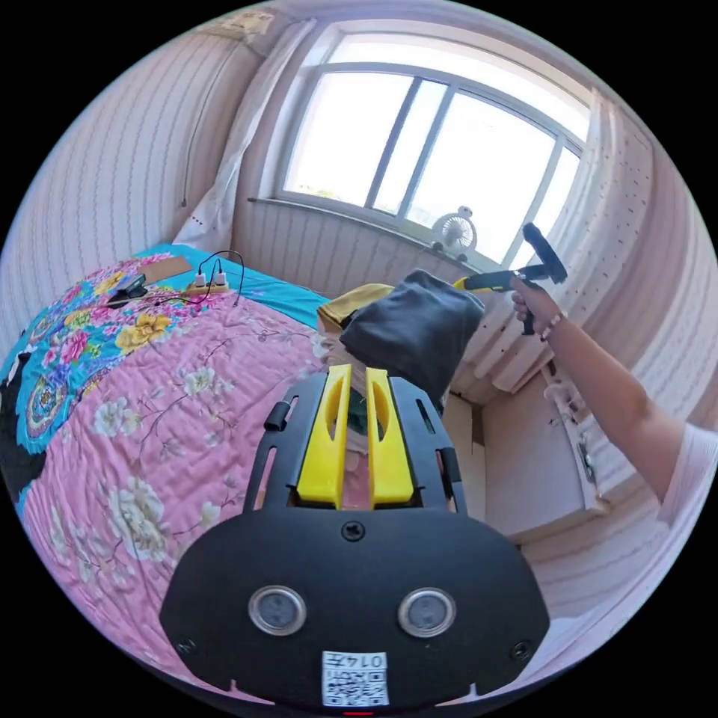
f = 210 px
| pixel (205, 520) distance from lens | 257 millimeters |
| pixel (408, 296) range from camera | 446 millimeters |
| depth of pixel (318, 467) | 67 millimeters |
